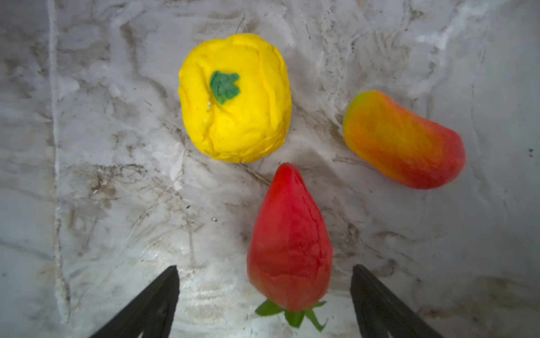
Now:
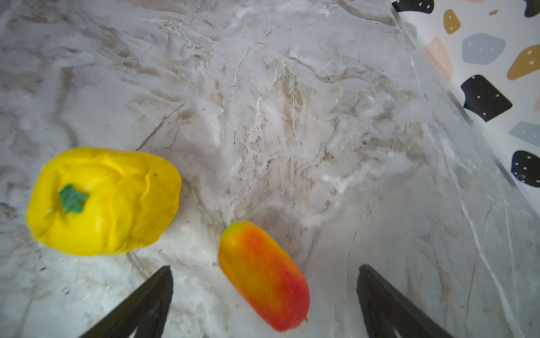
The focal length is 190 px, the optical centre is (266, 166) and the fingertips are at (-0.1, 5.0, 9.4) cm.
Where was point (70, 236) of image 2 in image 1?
[234, 125]
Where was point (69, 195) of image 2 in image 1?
[221, 81]
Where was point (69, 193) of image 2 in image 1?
[220, 79]
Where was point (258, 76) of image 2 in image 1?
out of view
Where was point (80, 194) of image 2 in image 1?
[230, 76]
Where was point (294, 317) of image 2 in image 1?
[457, 161]
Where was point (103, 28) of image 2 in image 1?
out of view
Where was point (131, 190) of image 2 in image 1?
[273, 60]
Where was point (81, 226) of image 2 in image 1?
[242, 109]
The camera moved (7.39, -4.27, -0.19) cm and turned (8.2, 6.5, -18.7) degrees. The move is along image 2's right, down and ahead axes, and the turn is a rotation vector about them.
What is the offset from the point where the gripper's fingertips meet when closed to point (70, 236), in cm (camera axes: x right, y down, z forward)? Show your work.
In image 1: (234, 125)
Lens distortion: small
Without the rotation = (234, 125) rotated by (-8.2, -6.5, 18.7) degrees = (223, 140)
Shift in x = 223 - 70 = 153 px
Pixels from centre = 223 - 266 = -43 px
Depth = (focal length * move right - pixels from centre * move ahead) / shift = (190 * 7.39 - (-43) * (-0.19)) / 153 = (1404.1 - 8.17) / 153 = 1395.93 / 153 = 9.1 cm
Right of the camera ~ -9.4 cm
Down from the camera ~ 3.1 cm
From the fingertips = (right, down, depth) - fingertips = (-9.4, 3.1, 9.1) - (-0.1, 5.0, 9.4) = (-9.3, -1.9, -0.3) cm
Would closing now pinch that exact spot? no
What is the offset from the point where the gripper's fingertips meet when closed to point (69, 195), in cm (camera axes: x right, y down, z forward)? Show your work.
In image 1: (221, 81)
Lens distortion: small
Without the rotation = (221, 81) rotated by (-8.2, -6.5, 18.7) degrees = (226, 97)
Shift in x = 226 - 69 = 157 px
Pixels from centre = 226 - 266 = -40 px
Depth = (focal length * move right - pixels from centre * move ahead) / shift = (190 * 7.39 - (-40) * (-0.19)) / 157 = (1404.1 - 7.6) / 157 = 1396.5 / 157 = 8.9 cm
Right of the camera = (x - centre x) * depth / focal length = (69 - 266) * 8.9 / 190 = -9.2 cm
Down from the camera = (y - centre y) * depth / focal length = (195 - 166) * 8.9 / 190 = 1.4 cm
From the fingertips = (right, down, depth) - fingertips = (-9.2, 1.4, 8.9) - (-0.1, 5.0, 9.4) = (-9.1, -3.6, -0.5) cm
Would closing now pinch that exact spot? no
